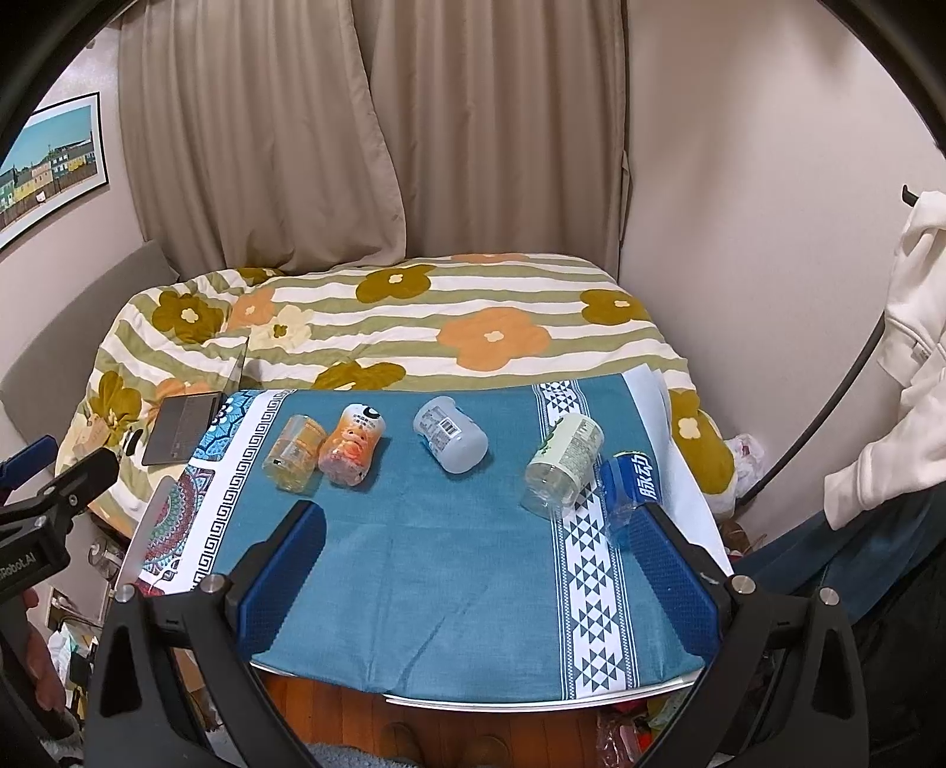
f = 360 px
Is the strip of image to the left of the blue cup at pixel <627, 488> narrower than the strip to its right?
no
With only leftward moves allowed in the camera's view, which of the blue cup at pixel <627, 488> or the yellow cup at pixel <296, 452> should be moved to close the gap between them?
the blue cup
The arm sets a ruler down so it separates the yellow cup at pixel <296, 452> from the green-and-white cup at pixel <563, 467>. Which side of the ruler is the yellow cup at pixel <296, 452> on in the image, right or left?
left
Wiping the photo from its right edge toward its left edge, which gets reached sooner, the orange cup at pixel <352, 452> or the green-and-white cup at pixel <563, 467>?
the green-and-white cup
